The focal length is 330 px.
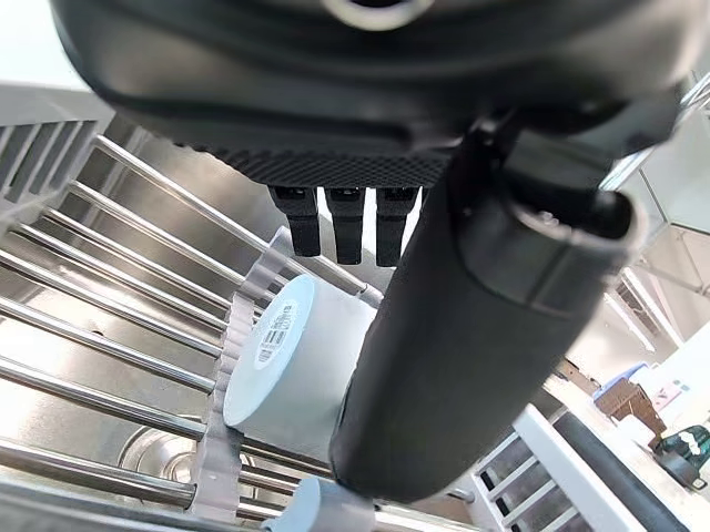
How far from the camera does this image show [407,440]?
6.9 cm

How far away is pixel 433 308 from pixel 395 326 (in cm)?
1.0

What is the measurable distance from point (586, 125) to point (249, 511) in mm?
161

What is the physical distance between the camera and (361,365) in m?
0.076

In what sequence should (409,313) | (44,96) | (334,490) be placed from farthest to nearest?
(44,96) > (334,490) > (409,313)

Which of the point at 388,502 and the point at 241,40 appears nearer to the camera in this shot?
the point at 241,40

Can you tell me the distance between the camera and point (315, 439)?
0.137 m

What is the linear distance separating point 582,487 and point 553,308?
0.782 feet

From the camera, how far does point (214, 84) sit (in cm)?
4.3

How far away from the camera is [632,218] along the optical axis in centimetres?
4.9

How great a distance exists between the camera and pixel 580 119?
4.3 cm

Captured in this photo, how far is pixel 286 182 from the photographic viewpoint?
85 millimetres

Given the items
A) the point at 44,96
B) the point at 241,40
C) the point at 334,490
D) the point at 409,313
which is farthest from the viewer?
the point at 44,96

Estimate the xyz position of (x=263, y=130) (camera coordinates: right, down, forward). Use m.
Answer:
(-0.016, -0.023, 0.050)

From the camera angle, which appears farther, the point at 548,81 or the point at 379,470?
the point at 379,470

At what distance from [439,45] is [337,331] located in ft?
0.383

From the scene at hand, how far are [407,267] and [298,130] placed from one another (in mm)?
29

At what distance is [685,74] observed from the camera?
0.138 ft

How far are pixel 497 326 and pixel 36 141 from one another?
0.630 feet

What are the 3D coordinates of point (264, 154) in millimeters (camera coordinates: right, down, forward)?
(-22, -27, 71)

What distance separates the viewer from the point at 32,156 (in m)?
0.139

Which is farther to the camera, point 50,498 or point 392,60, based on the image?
point 50,498

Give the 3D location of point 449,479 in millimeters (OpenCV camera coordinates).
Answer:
(18, 45, 74)
